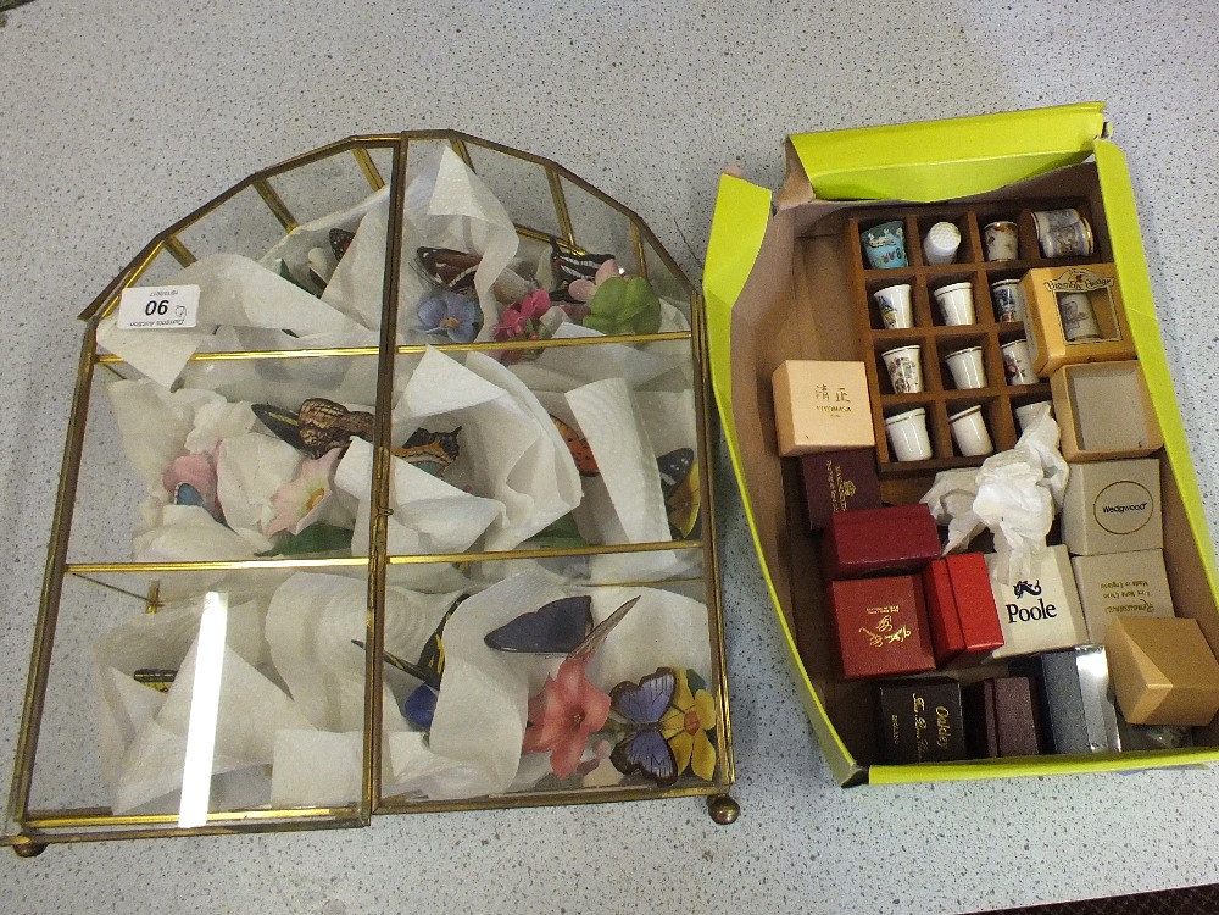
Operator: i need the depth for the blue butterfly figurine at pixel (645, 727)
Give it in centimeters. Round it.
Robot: 50 centimeters.
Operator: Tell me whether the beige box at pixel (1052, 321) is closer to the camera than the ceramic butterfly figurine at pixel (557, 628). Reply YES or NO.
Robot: NO.
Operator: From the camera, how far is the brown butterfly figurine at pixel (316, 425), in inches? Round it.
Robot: 21 inches.
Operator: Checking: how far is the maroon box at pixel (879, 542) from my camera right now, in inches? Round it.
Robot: 22 inches.
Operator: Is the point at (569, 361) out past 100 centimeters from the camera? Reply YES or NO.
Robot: NO.
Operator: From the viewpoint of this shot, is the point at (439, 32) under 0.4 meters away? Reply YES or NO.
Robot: NO.
